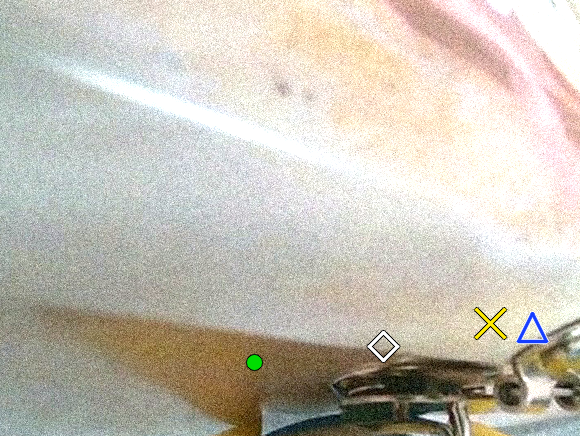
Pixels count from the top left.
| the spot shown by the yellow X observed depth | 6.7 cm |
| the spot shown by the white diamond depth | 6.8 cm |
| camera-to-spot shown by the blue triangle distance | 7.0 cm |
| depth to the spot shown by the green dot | 6.9 cm |
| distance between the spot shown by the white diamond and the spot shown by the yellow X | 1.2 cm |
